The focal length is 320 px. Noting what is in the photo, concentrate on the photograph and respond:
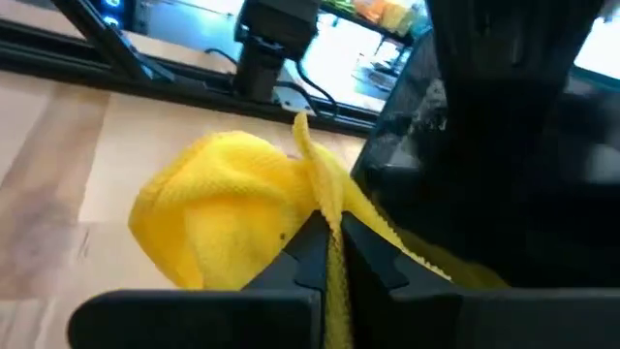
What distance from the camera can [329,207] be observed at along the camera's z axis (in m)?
0.10

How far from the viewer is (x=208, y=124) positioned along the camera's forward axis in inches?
13.74

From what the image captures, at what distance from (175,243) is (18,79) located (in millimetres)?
286

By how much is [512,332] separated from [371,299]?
0.103ft

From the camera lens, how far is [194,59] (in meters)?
0.46

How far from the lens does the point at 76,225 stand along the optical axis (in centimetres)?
19.8

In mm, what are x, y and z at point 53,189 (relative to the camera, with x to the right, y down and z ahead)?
(-172, 10, 210)

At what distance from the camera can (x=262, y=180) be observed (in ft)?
0.36

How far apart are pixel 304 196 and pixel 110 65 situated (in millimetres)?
329

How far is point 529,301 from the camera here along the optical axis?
0.03 m

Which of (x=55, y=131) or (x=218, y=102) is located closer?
(x=55, y=131)

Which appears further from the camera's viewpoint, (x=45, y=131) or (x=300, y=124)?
(x=45, y=131)

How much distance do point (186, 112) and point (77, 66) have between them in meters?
0.11

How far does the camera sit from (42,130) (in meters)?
0.25

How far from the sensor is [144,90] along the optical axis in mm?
342

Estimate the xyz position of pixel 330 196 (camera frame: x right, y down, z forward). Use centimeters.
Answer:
(0.7, 0.7, 9.7)

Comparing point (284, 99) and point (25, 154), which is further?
point (284, 99)

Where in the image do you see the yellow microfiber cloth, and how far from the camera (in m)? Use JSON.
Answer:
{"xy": [224, 209], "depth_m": 0.110}
